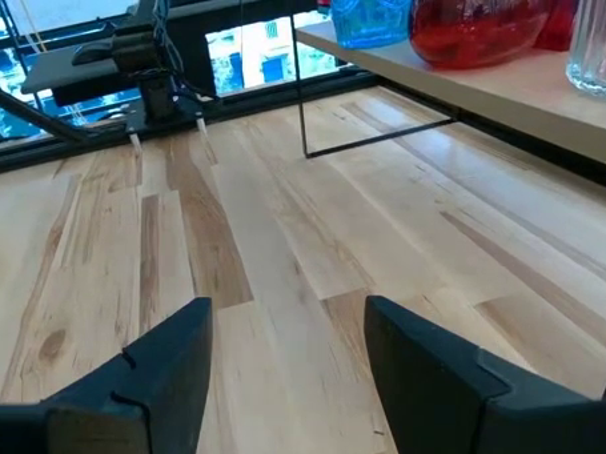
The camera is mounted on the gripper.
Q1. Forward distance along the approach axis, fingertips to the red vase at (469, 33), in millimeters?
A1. ~141 millimetres

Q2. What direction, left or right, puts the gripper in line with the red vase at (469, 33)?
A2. right

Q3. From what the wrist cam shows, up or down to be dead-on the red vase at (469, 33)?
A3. up

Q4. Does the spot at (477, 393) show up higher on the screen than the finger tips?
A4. no

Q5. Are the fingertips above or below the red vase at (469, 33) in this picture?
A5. below

